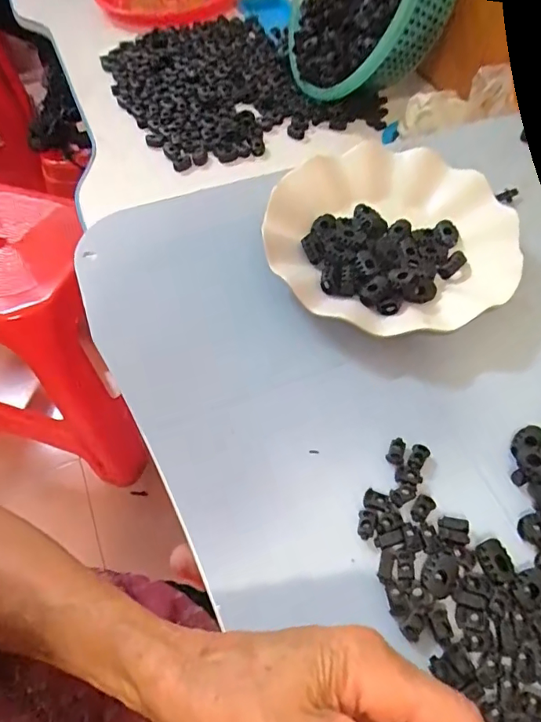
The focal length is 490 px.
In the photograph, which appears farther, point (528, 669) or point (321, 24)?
point (321, 24)

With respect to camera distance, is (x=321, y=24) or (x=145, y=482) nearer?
(x=321, y=24)

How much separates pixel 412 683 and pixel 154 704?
0.329 feet

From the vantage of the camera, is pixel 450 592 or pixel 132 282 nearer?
pixel 450 592

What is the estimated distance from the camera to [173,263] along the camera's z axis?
0.437 meters

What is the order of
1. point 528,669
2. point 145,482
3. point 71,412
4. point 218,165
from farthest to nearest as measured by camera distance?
point 145,482 → point 71,412 → point 218,165 → point 528,669

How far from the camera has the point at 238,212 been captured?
41.9cm

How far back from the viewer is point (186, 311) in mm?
495

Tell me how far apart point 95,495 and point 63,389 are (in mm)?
311

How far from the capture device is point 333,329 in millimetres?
332

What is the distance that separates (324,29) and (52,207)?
51.2 centimetres

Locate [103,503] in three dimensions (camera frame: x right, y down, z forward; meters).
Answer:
(-0.359, 0.307, 1.059)

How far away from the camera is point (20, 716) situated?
27.1cm

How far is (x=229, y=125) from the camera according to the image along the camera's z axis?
1.870 feet

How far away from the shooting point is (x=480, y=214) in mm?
373

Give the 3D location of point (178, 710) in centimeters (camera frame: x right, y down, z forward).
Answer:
(-3.5, 13.2, 18.6)

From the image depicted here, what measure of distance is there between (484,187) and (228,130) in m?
0.312

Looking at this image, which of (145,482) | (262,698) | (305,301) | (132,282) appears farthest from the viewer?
(145,482)

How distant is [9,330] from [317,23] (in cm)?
59.7

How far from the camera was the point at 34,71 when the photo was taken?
1712 mm

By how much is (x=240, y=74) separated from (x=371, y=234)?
1.286 ft

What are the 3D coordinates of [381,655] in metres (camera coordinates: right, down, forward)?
(0.043, 0.114, 0.190)

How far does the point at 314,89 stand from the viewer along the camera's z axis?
22.96 inches
